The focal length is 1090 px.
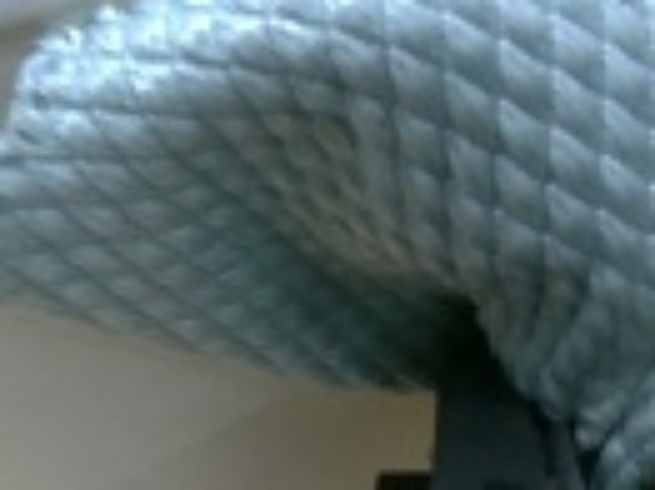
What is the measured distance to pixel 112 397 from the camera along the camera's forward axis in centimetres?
9.6

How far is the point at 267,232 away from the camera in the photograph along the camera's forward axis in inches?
3.39

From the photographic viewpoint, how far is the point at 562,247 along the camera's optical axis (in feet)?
0.261

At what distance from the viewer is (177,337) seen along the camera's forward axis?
0.089 m

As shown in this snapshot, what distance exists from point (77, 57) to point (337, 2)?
1.8cm

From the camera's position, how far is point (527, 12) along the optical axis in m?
0.076

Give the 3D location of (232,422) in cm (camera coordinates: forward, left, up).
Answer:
(10.2, 0.8, -1.6)

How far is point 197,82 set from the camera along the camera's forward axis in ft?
0.253

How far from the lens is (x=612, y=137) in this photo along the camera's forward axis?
0.253 feet

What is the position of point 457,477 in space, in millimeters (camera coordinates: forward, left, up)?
(76, -9, -17)

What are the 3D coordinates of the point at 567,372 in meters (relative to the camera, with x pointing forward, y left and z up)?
(0.085, -0.019, -0.010)

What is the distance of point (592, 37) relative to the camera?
76mm

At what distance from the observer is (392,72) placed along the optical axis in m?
0.075

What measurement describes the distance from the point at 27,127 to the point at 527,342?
0.131 ft

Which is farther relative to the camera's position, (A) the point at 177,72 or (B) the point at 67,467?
(B) the point at 67,467
